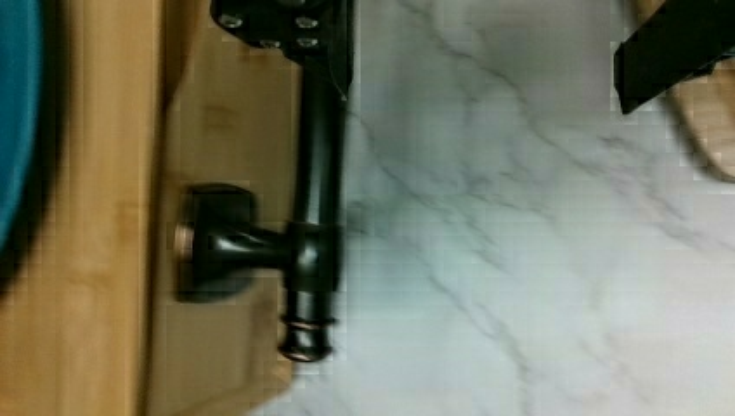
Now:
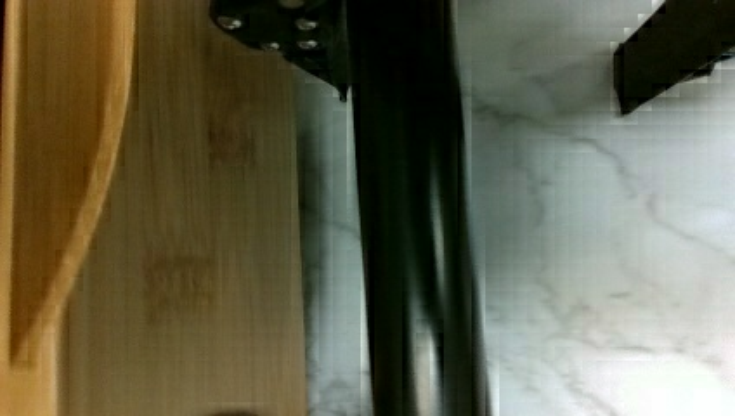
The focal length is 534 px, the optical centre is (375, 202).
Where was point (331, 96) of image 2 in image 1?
[356, 27]
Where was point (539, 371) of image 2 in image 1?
[452, 212]
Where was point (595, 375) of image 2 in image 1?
[483, 218]
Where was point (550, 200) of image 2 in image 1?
[477, 111]
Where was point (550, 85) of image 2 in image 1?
[491, 37]
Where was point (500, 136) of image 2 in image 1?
[455, 66]
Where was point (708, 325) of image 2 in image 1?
[552, 195]
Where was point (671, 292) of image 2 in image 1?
[535, 174]
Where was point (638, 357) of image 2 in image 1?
[509, 210]
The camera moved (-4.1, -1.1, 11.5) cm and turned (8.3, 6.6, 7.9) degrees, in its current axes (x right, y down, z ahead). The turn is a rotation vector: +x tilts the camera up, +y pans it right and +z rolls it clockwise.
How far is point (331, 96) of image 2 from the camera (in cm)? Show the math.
Same point in image 1: (356, 27)
Lens distortion: small
Without the rotation = (356, 27) rotated by (-8.3, -6.6, -7.9) degrees = (278, 116)
Shift in x = 278 - 331 = -53 px
Pixels from centre = 278 - 375 = -97 px
Depth = (focal length * move right - pixels from centre * move ahead) / shift = (534 * (-4.1) - (-97) * 11.5) / (-53) = (-2189.4 - (-1115.5)) / (-53) = -1073.9 / (-53) = 20.3 cm
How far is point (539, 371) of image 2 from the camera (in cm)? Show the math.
Same point in image 1: (452, 212)
Lens distortion: small
Without the rotation = (452, 212) rotated by (-8.3, -6.6, -7.9) degrees = (397, 283)
Shift in x = 397 - 539 = -142 px
Pixels from centre = 397 - 375 = 22 px
Depth = (focal length * move right - pixels from centre * move ahead) / shift = (534 * (-4.1) - 22 * 11.5) / (-142) = (-2189.4 - 253) / (-142) = -2442.4 / (-142) = 17.2 cm
